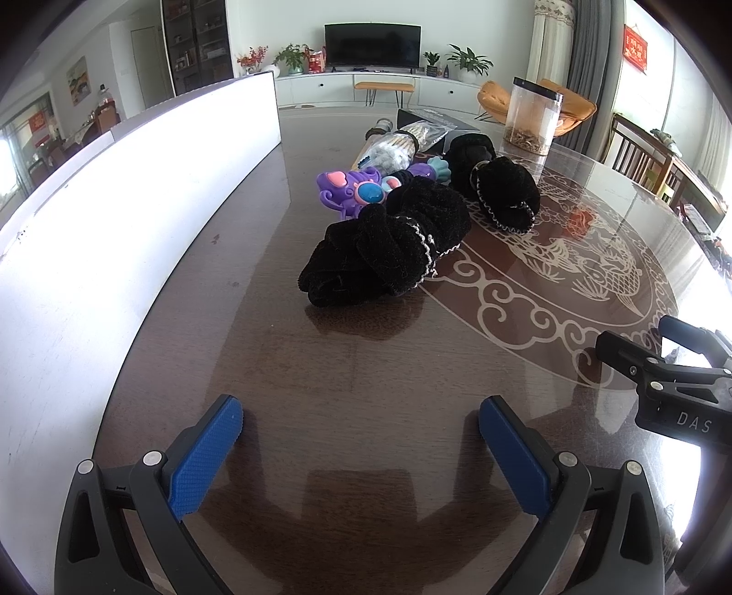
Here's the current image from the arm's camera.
What's the range from the camera to the spot at (462, 202)? Answer in inches.
5.9 inches
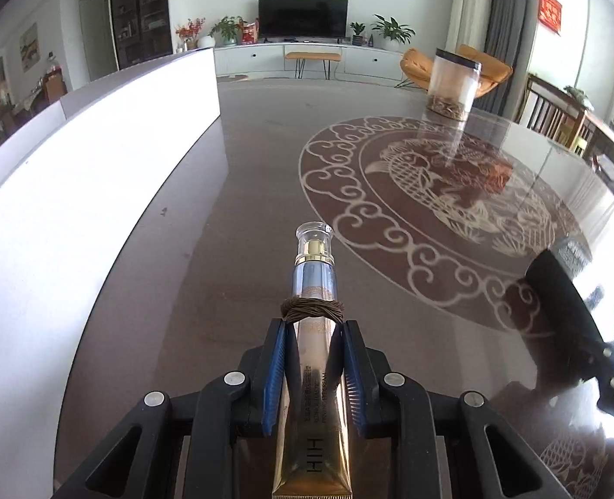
What's the range from the camera to the spot at (416, 145)? Answer in inches.
11.0 inches
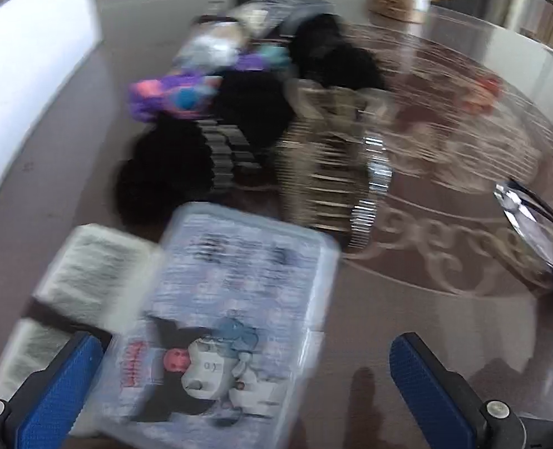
What's the range from the camera to the spot at (90, 164)? Answer in inches.
7.8 inches
